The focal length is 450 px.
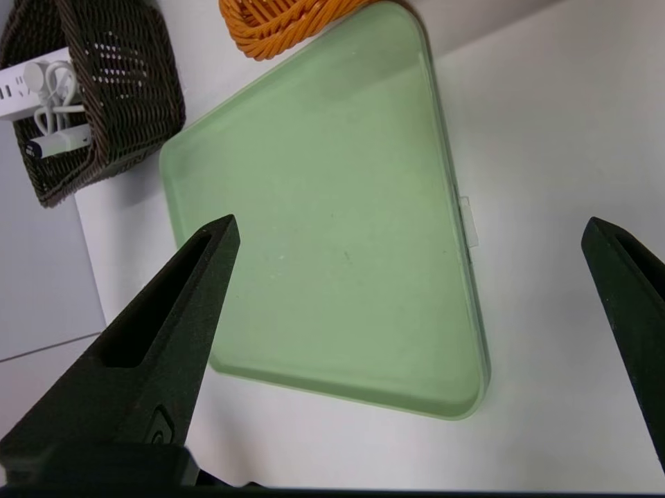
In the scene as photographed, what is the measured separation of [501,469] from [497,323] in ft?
0.322

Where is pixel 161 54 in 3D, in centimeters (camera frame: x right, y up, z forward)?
(-17.6, 20.2, 48.0)

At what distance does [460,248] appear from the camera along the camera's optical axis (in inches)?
10.51

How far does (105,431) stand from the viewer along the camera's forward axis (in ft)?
0.213

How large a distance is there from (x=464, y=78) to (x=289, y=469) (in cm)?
41.4

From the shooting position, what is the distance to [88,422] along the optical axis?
66 mm

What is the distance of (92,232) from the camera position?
82.2 cm

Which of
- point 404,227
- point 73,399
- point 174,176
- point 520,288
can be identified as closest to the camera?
point 73,399

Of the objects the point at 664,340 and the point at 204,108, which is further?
the point at 204,108

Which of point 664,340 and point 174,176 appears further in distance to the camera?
point 174,176

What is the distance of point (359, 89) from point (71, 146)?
0.264m

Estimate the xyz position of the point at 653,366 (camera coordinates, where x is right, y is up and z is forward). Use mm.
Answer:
(59, -22, 77)

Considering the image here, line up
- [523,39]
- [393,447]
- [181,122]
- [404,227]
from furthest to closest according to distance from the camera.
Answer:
[181,122], [393,447], [404,227], [523,39]

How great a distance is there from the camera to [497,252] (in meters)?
0.253

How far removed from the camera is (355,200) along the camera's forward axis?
32.8 centimetres

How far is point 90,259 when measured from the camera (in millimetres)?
868

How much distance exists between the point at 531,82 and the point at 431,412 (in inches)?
8.52

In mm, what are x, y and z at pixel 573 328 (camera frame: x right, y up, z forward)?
(128, -42, 227)

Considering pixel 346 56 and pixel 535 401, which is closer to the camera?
pixel 535 401

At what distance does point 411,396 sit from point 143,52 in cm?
41.4

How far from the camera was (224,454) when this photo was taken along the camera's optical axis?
1.907 feet

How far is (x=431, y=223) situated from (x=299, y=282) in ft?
0.498

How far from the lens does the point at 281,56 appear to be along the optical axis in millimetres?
363
